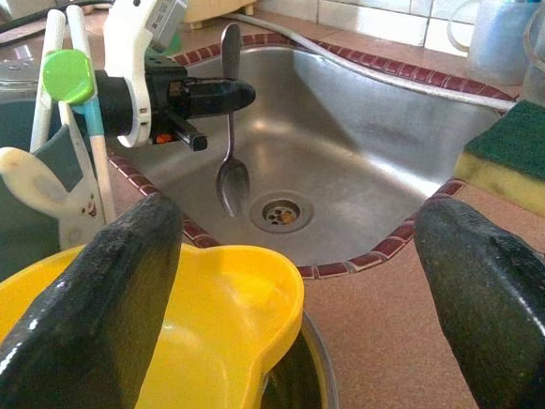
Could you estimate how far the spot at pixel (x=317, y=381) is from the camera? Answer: approximately 16.1 cm
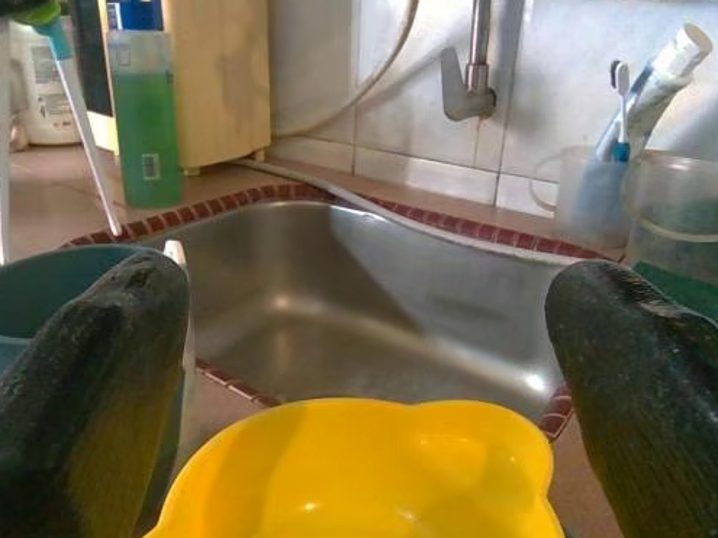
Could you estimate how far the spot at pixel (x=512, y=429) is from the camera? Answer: approximately 20.6 cm
